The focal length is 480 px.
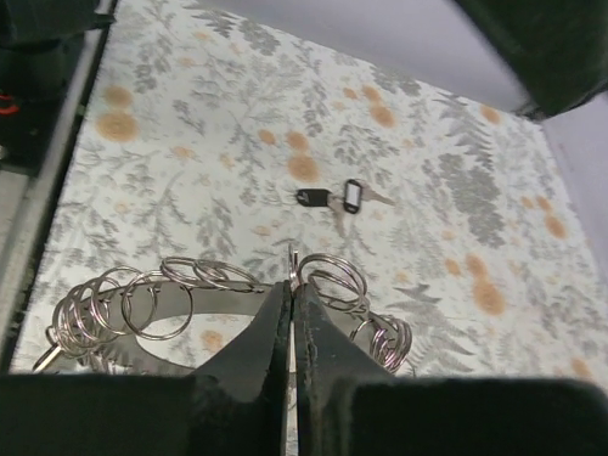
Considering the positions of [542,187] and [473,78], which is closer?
[542,187]

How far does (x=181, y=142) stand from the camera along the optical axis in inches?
19.31

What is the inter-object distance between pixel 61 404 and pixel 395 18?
79.4 centimetres

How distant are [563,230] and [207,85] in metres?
0.542

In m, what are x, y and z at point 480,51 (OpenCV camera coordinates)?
(0.292, -0.291, 0.789)

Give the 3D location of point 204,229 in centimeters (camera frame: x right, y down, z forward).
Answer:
(-9.4, 0.1, 44.8)

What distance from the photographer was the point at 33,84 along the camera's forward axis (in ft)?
1.358

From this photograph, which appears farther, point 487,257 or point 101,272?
point 487,257

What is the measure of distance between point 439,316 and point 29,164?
423 millimetres

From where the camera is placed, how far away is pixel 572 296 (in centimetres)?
62.8

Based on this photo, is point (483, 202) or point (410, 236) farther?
point (483, 202)

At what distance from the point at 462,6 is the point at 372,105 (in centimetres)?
58.7

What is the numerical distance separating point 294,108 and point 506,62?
0.515m

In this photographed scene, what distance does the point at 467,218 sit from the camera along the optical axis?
621 mm

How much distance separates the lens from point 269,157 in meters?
0.531

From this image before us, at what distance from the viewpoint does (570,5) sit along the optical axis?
85 millimetres

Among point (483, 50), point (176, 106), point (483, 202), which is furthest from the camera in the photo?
point (483, 50)

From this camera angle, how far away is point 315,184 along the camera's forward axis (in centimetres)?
53.8

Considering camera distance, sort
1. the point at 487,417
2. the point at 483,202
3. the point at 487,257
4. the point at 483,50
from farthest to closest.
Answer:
the point at 483,50, the point at 483,202, the point at 487,257, the point at 487,417

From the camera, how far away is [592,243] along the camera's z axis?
716mm

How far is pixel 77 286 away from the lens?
1.141 feet

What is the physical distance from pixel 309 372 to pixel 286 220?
1.354 ft

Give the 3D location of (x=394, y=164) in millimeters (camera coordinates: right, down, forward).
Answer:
(116, -81, 615)
